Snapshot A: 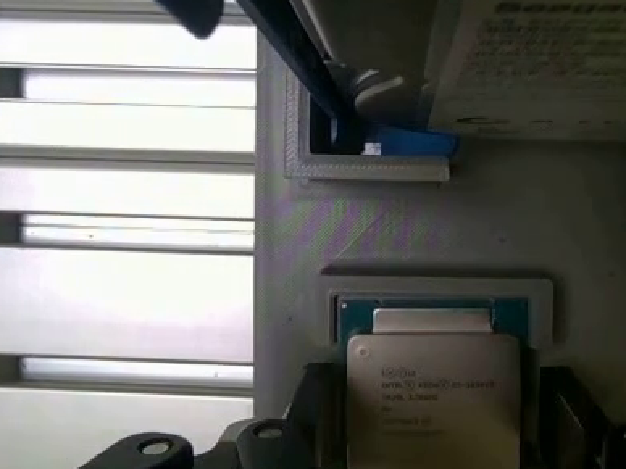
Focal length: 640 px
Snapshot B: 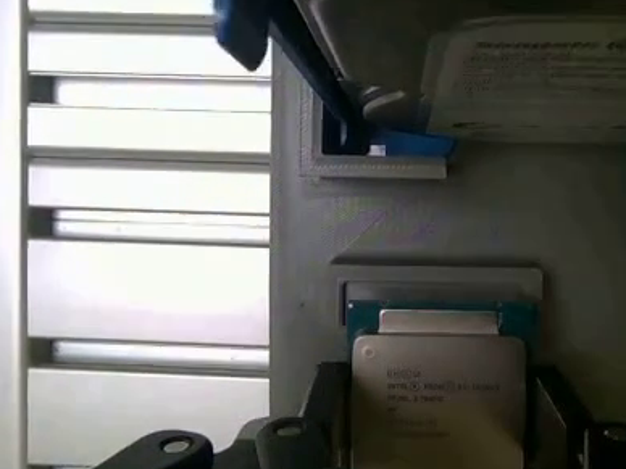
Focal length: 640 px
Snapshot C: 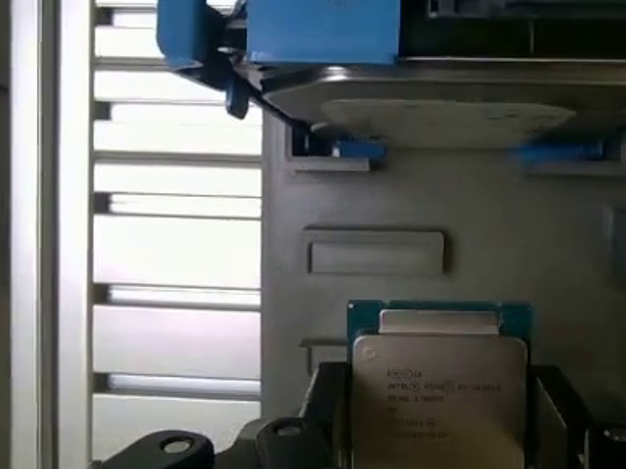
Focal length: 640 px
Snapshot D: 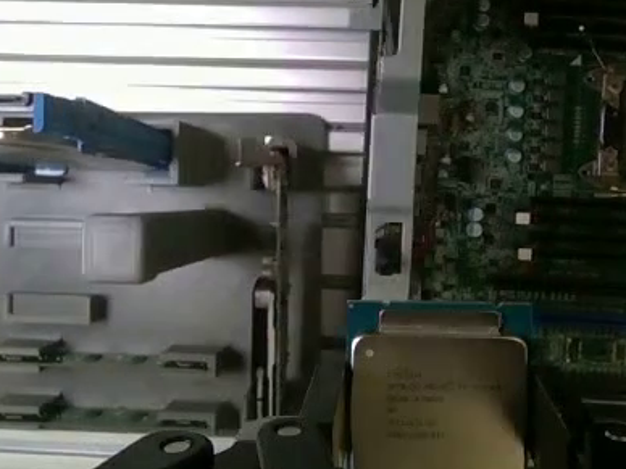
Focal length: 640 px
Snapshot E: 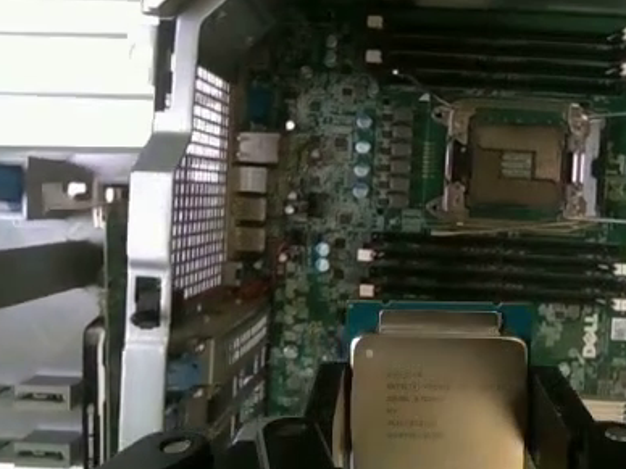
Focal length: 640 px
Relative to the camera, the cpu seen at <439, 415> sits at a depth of 136 millimeters.
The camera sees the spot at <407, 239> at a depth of 378 millimeters.
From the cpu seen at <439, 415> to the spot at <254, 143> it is 251 millimeters.
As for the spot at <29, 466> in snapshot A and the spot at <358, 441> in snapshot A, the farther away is the spot at <29, 466> in snapshot A.
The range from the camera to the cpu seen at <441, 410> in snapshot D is 136 millimeters.
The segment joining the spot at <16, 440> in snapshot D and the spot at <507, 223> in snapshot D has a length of 351 millimeters.
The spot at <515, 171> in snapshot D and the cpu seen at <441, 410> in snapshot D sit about 262 millimeters from each other.
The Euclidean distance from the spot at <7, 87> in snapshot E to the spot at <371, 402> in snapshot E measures 393 millimeters.
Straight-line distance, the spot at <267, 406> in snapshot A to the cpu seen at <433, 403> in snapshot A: 46 millimeters.
